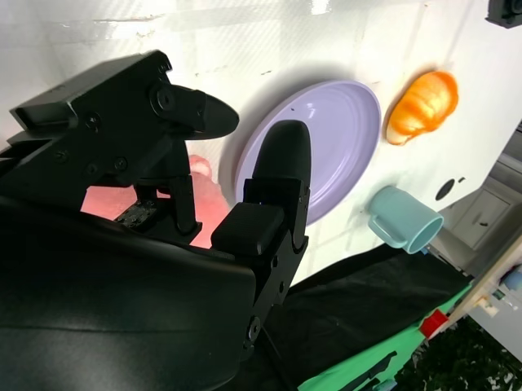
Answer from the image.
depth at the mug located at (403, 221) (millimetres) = 492
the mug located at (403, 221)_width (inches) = 4.3
